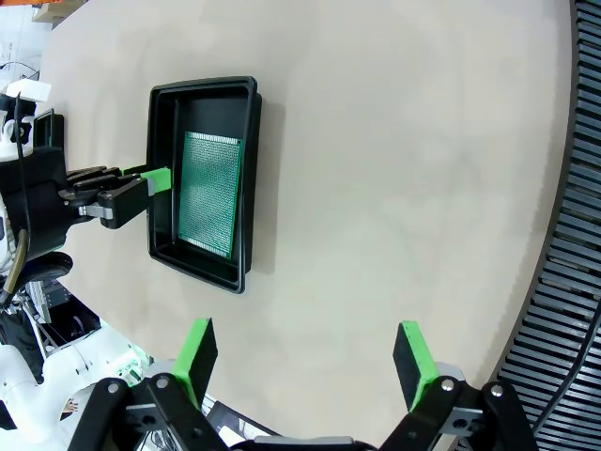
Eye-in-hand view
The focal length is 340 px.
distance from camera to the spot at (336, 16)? About 22.9 centimetres.
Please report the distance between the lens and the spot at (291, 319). About 31.4 centimetres.
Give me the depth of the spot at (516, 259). About 20.3 centimetres.
